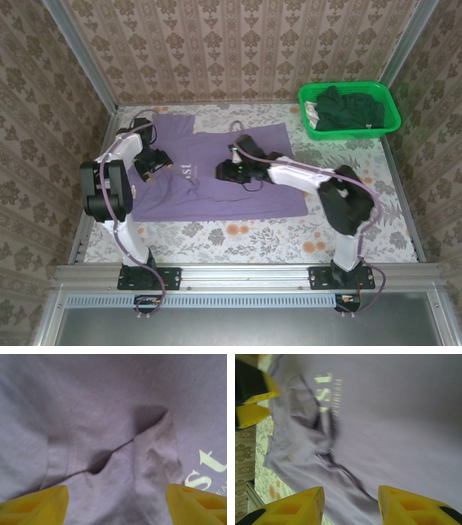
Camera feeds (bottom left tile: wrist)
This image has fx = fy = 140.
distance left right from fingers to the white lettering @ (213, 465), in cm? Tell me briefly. Looks like 10.2 cm right.
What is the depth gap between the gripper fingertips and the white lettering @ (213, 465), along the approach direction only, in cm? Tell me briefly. 4.9 cm in the pointing direction.
